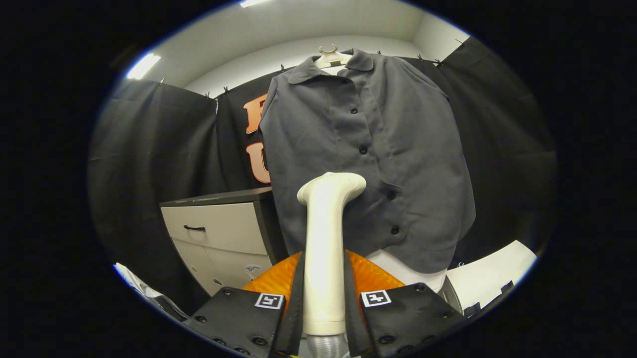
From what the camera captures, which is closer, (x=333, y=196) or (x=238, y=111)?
(x=333, y=196)

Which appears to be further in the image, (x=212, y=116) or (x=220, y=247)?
(x=212, y=116)

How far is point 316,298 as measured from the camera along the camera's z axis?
77mm

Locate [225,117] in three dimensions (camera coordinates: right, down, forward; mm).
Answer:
(-851, -682, 1126)

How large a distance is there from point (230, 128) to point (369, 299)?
1479 millimetres

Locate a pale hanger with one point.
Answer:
[331,57]

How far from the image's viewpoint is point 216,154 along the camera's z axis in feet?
3.690

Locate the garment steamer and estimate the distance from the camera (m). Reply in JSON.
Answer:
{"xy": [325, 248], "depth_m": 0.114}

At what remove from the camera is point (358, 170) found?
11.60 inches

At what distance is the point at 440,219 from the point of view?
251mm

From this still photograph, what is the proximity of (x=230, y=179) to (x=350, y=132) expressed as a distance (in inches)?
46.86

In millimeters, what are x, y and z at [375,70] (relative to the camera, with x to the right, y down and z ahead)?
(133, -328, 289)

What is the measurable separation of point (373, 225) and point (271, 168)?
23.9 centimetres

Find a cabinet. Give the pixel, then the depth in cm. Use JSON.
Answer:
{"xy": [218, 234], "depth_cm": 39.1}

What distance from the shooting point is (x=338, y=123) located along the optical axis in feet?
1.001

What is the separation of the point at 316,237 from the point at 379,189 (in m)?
0.195

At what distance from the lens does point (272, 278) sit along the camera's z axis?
0.295 ft

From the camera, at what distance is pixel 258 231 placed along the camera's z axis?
35.7 centimetres

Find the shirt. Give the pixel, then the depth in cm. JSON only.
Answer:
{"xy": [368, 154], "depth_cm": 29.0}

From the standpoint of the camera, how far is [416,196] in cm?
27.1

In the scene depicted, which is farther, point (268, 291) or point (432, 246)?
point (432, 246)
